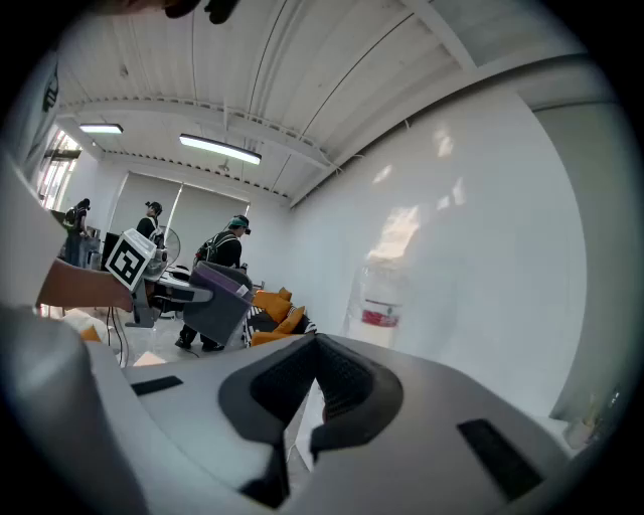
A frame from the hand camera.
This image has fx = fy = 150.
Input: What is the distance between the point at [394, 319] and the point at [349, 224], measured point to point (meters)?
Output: Measured point to point, the point at [394, 319] and the point at [349, 224] are 1.17 m apart.
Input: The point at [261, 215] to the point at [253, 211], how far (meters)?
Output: distance from the point at [261, 215] to the point at [253, 211] is roughly 0.21 m
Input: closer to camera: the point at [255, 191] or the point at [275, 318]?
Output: Checking the point at [255, 191] against the point at [275, 318], the one with less depth is the point at [275, 318].
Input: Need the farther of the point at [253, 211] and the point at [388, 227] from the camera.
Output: For the point at [253, 211] versus the point at [388, 227], the deeper object is the point at [253, 211].
